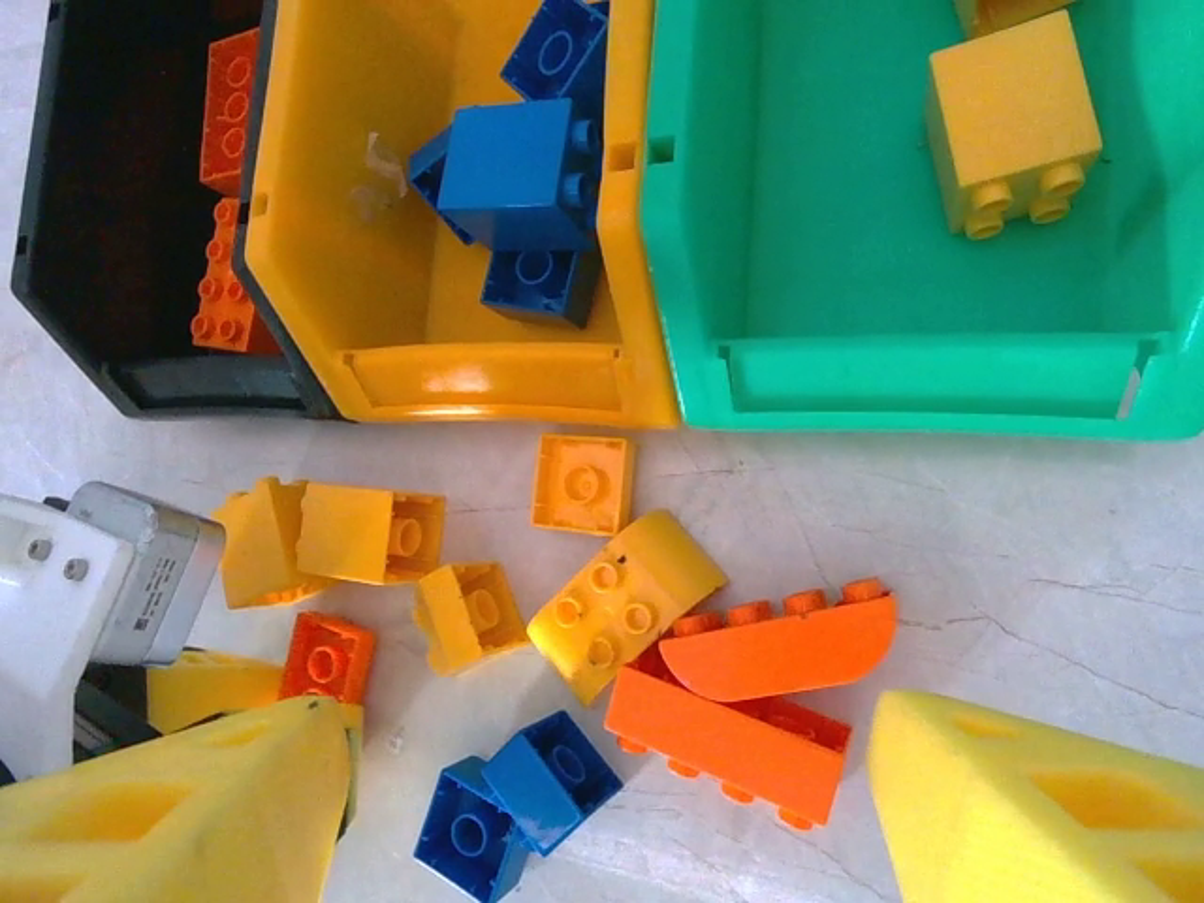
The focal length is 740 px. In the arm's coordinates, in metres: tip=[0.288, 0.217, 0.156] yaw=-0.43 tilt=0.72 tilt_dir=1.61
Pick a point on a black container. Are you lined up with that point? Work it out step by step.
Black container: pixel (142, 386)
Going straight down, the gripper lands at: (761, 650)
Offset right in the picture ≈ -0.240 m
Offset up in the picture ≈ 0.098 m
Picture right, in the arm's axes = (cos(yaw), sin(yaw)) = (cos(-0.43), sin(-0.43)) = (0.909, -0.417)
Picture up, in the arm's axes = (-sin(yaw), cos(yaw)) = (0.417, 0.909)
Move = offset right × picture right + offset up × picture up = -0.240 × (0.909, -0.417) + 0.098 × (0.417, 0.909) = (-0.177, 0.189) m
New position = tip + move = (0.288, 0.217) + (-0.177, 0.189) = (0.111, 0.406) m
Length of the move = √((-0.177)² + 0.189²) = 0.259 m
Lined up (within 0.02 m)? 0.259 ≥ 0.02, so no
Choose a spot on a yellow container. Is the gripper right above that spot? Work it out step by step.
Yellow container: pixel (473, 386)
Going straight down, the gripper lands at: (761, 650)
Offset right in the picture ≈ -0.082 m
Offset up in the picture ≈ 0.079 m
Picture right, in the arm's axes = (cos(yaw), sin(yaw)) = (cos(-0.43), sin(-0.43)) = (0.909, -0.417)
Picture up, in the arm's axes = (-sin(yaw), cos(yaw)) = (0.417, 0.909)
Move = offset right × picture right + offset up × picture up = -0.082 × (0.909, -0.417) + 0.079 × (0.417, 0.909) = (-0.042, 0.106) m
New position = tip + move = (0.288, 0.217) + (-0.042, 0.106) = (0.246, 0.323) m
Length of the move = √((-0.042)² + 0.106²) = 0.114 m
Lined up (within 0.02 m)? 0.114 ≥ 0.02, so no
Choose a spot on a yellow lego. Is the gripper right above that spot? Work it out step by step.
Yellow lego: pixel (1014, 121)
Going straight down, the gripper lands at: (761, 650)
Offset right in the picture ≈ 0.071 m
Offset up in the picture ≈ 0.129 m
Picture right, in the arm's axes = (cos(yaw), sin(yaw)) = (cos(-0.43), sin(-0.43)) = (0.909, -0.417)
Picture up, in the arm's axes = (-sin(yaw), cos(yaw)) = (0.417, 0.909)
Move = offset right × picture right + offset up × picture up = 0.071 × (0.909, -0.417) + 0.129 × (0.417, 0.909) = (0.118, 0.088) m
New position = tip + move = (0.288, 0.217) + (0.118, 0.088) = (0.406, 0.305) m
Length of the move = √(0.118² + 0.088²) = 0.147 m
Lined up (within 0.02 m)? 0.147 ≥ 0.02, so no
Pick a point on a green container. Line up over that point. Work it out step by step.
Green container: pixel (905, 377)
Going straight down, the gripper lands at: (761, 650)
Offset right in the picture ≈ 0.040 m
Offset up in the picture ≈ 0.067 m
Picture right, in the arm's axes = (cos(yaw), sin(yaw)) = (cos(-0.43), sin(-0.43)) = (0.909, -0.417)
Picture up, in the arm's axes = (-sin(yaw), cos(yaw)) = (0.417, 0.909)
Move = offset right × picture right + offset up × picture up = 0.040 × (0.909, -0.417) + 0.067 × (0.417, 0.909) = (0.064, 0.044) m
New position = tip + move = (0.288, 0.217) + (0.064, 0.044) = (0.352, 0.261) m
Length of the move = √(0.064² + 0.044²) = 0.078 m
Lined up to begin with (within 0.02 m)? 0.078 ≥ 0.02, so no
